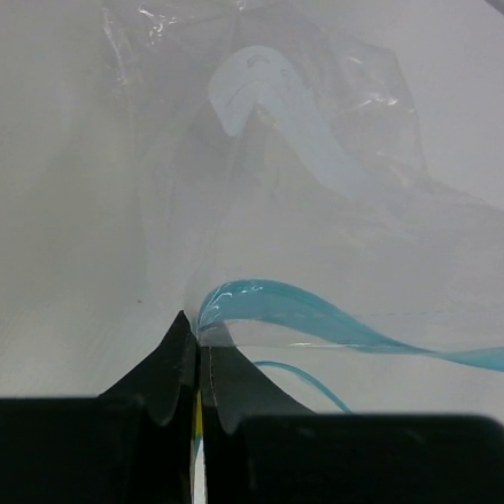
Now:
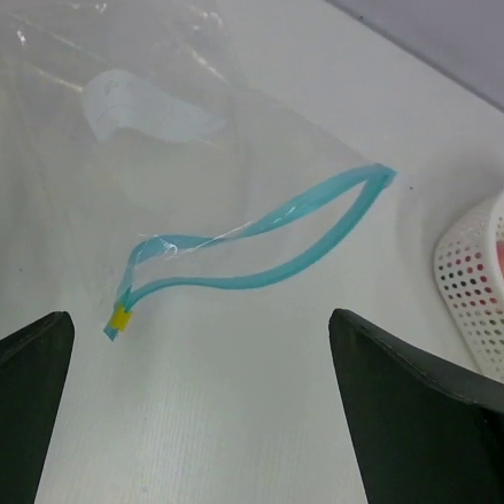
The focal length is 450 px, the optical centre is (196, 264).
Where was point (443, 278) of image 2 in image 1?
out of view
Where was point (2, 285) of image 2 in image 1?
[115, 313]
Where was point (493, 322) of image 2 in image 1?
out of view
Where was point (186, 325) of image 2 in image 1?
hidden
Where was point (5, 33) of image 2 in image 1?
[195, 52]
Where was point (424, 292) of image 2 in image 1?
out of view
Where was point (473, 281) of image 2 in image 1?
out of view
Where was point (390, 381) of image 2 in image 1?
on the gripper
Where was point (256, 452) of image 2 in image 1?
out of view
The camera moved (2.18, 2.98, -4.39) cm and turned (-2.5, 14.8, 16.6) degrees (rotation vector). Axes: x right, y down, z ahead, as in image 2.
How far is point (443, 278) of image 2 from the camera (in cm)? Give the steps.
In image 1: out of view, so can't triangulate
Depth ~ 48.4 cm
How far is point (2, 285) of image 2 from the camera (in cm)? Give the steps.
In image 1: (115, 313)
Lens distortion: small
Corrected for the turn = (115, 313) rotated by (2.5, -14.8, -16.6) degrees = (5, 337)
Disparity in y = 337 - 285 = 52 px
Pixels from centre = 337 - 264 = 73 px
Depth = (focal length * move down - pixels from centre * move ahead) / disparity = (450 * 2.98 - 73 * (-4.39)) / 52 = (1341 - (-320.47)) / 52 = 1661.47 / 52 = 32.0 cm
